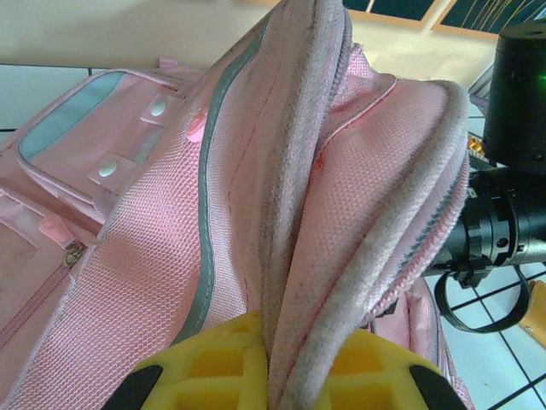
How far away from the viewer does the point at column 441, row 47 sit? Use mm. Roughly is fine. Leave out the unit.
599

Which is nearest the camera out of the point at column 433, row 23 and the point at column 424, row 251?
point at column 424, row 251

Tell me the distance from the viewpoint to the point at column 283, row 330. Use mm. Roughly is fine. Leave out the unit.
64

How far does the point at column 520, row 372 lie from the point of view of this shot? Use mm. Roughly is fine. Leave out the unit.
379

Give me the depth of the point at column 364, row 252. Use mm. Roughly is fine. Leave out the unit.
65

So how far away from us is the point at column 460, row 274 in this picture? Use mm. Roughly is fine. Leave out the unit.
188

